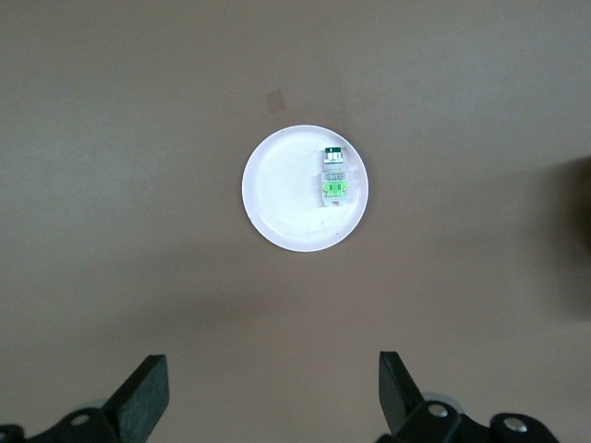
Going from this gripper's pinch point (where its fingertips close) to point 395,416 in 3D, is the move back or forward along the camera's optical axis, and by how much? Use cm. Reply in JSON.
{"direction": "back", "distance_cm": 4.1}

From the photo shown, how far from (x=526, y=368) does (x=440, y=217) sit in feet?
0.944

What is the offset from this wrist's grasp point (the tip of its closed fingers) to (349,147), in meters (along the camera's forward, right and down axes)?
(0.357, 0.085, -0.176)

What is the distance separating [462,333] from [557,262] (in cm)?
18.1

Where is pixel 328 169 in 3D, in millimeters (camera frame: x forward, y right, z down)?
(517, 43, -81)

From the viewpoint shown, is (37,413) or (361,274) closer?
(361,274)

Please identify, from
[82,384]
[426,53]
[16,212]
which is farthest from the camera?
[82,384]

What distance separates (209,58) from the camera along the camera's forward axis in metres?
0.517

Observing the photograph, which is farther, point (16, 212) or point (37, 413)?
point (37, 413)

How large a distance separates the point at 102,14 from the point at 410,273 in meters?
0.596

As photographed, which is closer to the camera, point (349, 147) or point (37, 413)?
point (349, 147)

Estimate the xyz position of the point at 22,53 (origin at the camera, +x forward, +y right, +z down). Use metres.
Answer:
(0.523, -0.405, -0.252)

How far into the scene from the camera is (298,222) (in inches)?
21.56

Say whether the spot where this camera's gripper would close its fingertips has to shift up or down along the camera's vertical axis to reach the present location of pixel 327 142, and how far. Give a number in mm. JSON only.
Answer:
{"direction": "up", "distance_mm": 184}

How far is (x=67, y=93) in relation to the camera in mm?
529

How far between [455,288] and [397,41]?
38.0cm

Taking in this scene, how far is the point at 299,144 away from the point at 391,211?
0.561ft

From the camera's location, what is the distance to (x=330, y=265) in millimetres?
557

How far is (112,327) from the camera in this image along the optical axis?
580mm

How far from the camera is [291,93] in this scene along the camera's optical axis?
52.2cm

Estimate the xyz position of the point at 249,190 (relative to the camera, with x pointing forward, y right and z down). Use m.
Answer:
(0.537, -0.073, -0.052)

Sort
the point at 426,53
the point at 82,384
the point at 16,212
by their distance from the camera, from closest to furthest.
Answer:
the point at 426,53
the point at 16,212
the point at 82,384

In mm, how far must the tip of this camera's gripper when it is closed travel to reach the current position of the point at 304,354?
439

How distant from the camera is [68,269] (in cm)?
56.8

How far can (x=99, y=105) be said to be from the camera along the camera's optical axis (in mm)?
531

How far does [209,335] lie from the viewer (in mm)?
577

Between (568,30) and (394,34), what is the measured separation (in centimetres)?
24.2
